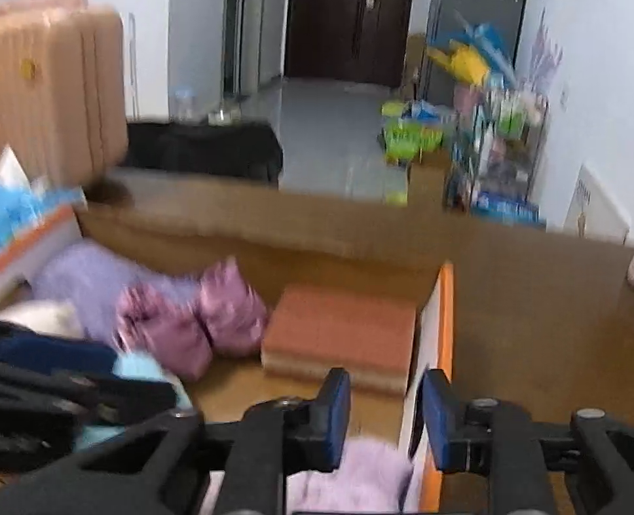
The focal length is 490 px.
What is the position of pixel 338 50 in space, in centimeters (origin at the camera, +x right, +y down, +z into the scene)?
(15.7, -196.7, 436.0)

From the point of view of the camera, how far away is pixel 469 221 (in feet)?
1.813

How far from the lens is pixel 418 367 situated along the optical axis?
30.6 cm

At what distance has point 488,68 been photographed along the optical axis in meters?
2.253

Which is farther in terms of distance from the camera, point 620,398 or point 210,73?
point 210,73

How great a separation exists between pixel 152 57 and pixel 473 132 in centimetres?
184.0

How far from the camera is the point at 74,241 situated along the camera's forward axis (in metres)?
0.399

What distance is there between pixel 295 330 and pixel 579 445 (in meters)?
0.263

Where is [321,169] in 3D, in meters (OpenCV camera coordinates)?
(0.022, -0.494, 2.719)

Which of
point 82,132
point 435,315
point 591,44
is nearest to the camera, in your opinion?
point 435,315

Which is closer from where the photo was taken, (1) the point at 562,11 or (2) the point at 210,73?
(1) the point at 562,11

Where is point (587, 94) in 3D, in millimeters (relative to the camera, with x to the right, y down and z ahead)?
(842, -530, 1316)

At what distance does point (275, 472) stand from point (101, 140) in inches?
22.66

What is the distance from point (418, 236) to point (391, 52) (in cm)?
424.3

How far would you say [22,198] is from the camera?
415 millimetres

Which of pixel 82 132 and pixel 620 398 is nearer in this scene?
pixel 620 398

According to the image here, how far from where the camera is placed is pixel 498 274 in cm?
45.6

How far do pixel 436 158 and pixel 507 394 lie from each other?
6.606 feet

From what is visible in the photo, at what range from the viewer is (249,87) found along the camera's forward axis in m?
3.888

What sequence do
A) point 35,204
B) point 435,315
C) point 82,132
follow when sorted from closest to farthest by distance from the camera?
point 435,315 < point 35,204 < point 82,132

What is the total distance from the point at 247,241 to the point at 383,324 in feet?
0.386

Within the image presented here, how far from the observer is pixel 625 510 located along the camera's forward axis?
48 millimetres

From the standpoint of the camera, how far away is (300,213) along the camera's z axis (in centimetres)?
54.7
